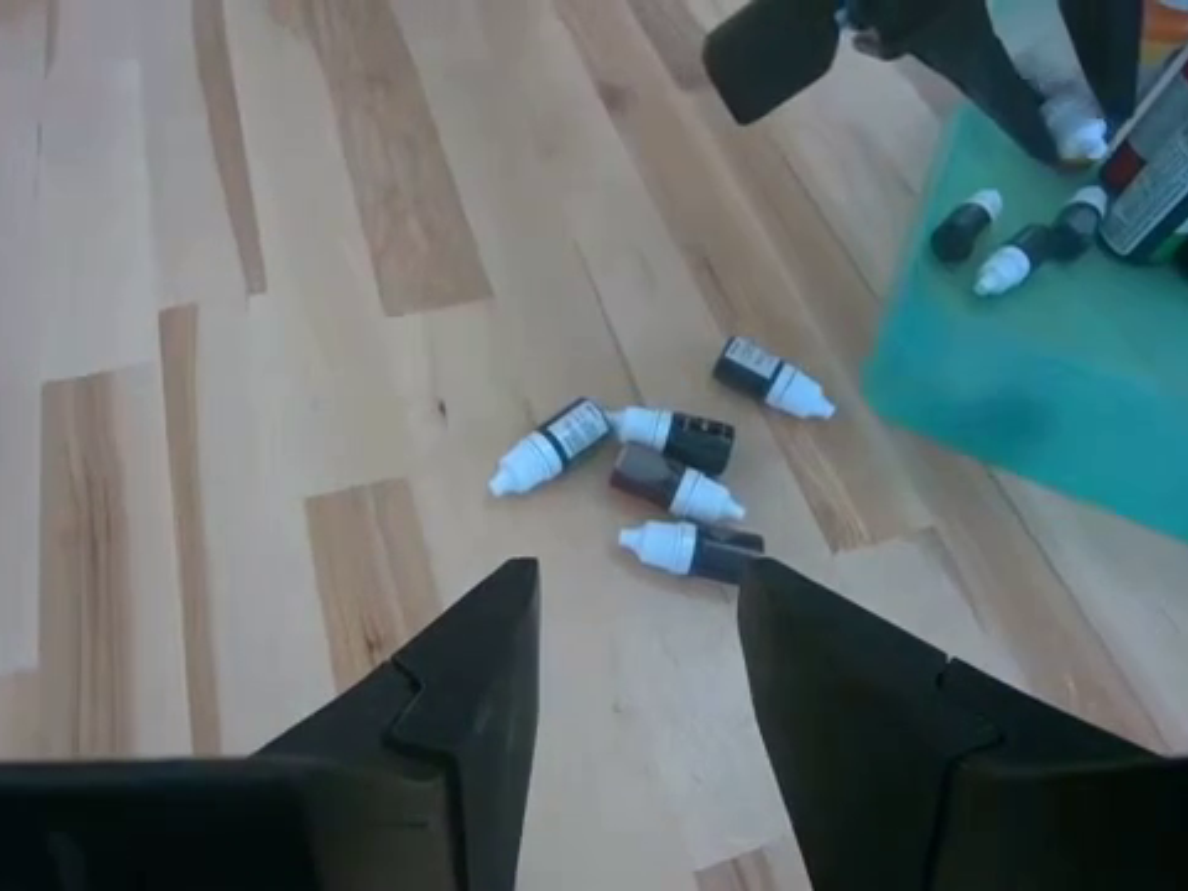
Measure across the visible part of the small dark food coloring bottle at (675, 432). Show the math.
Real span ~ 4.4 cm
Endpoints: (619, 411), (732, 454)
Span in pixels = sqrt((732 - 619)**2 + (454 - 411)**2) = 121 px
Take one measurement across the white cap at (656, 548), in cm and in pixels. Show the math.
Real span ~ 2.4 cm
Endpoints: (624, 548), (694, 548)
Span in pixels = 694 - 624 = 70 px
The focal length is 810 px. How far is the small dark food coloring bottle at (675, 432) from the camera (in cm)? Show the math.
Distance = focal length * real span / span in pixels = 810 * 4.4 / 121 = 29.5 cm
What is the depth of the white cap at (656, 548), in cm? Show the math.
Distance = focal length * real span / span in pixels = 810 * 2.4 / 70 = 27.8 cm
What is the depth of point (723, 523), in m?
0.293
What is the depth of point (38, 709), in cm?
24.5
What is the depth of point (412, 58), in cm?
42.3
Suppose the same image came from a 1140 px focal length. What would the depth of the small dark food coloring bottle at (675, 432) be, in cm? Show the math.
Distance = focal length * real span / span in pixels = 1140 * 4.4 / 121 = 41.5 cm
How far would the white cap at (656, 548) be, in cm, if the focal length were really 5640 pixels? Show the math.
Distance = focal length * real span / span in pixels = 5640 * 2.4 / 70 = 193.4 cm
